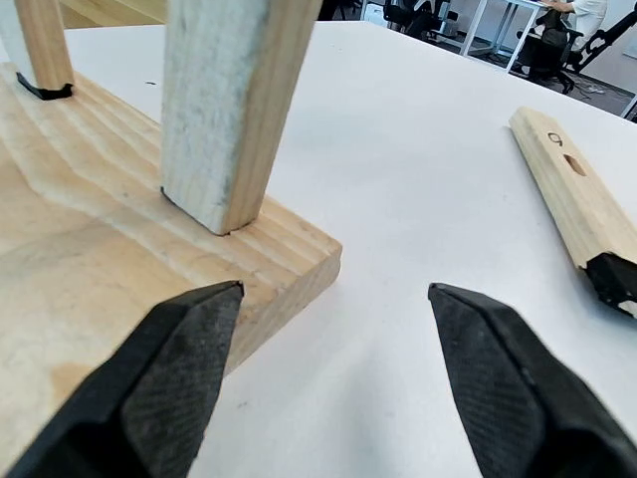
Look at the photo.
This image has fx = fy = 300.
Tell me which of pixel 153,211 and pixel 14,395 sits nearer to the lens. Format: JSON
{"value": "pixel 14,395"}
Using depth, how far is pixel 14,395 from pixel 190,282? I need it in m. Roughly is fine. Format: JSON
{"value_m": 0.05}
What distance separates pixel 109,256 from the camera? I need it in m. Roughly is fine. Format: JSON
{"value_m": 0.12}
